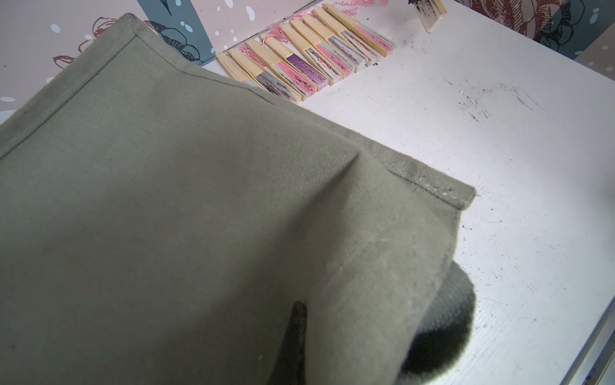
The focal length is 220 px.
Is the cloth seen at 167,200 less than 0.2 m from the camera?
yes
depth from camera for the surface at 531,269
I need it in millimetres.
278 mm
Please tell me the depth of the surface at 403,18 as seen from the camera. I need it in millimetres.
493 mm
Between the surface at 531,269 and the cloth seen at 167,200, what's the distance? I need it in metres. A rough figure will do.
0.42 m
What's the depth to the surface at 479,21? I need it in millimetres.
481 mm
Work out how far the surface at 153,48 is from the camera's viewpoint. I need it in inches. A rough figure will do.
8 in
